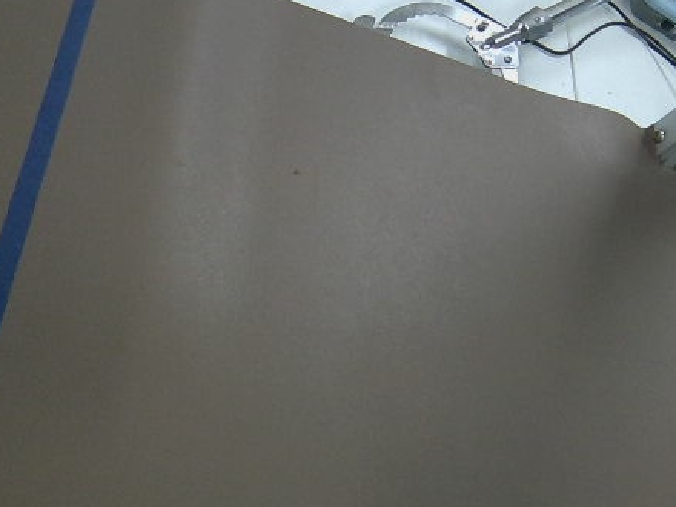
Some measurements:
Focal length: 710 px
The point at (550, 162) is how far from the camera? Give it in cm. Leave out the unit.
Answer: 44.8
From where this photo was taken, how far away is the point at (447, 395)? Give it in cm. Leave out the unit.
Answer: 34.7
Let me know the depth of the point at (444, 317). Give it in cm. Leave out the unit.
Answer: 36.7
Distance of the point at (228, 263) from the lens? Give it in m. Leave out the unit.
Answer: 0.332
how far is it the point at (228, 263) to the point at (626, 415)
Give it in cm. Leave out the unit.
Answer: 22.8
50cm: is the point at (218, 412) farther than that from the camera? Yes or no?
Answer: no
